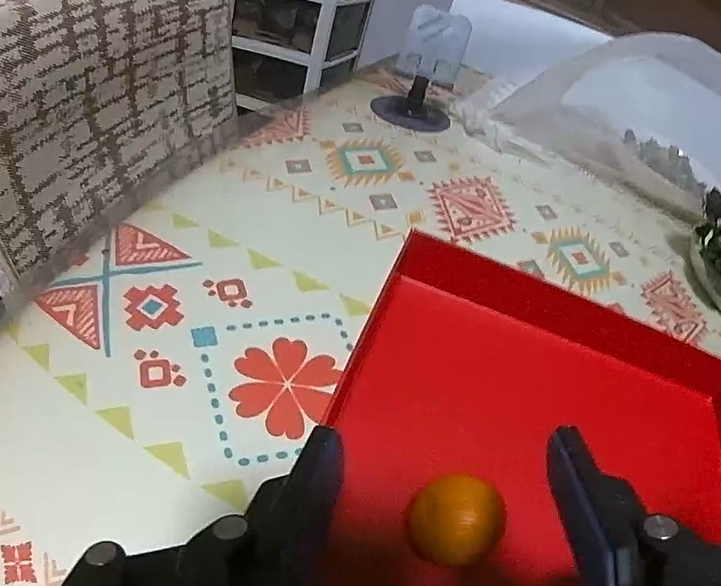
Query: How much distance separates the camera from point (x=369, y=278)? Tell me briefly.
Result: It's 0.269 m away.
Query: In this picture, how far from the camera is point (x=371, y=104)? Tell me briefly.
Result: Around 0.445 m.
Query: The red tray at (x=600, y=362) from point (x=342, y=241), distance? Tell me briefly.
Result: About 0.175 m apart.
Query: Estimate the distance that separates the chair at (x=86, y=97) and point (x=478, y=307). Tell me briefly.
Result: 0.429 m
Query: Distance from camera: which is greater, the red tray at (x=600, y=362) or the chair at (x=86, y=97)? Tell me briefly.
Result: I'd go with the chair.
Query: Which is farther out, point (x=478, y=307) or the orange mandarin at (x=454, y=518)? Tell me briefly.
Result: Point (x=478, y=307) is the more distant one.
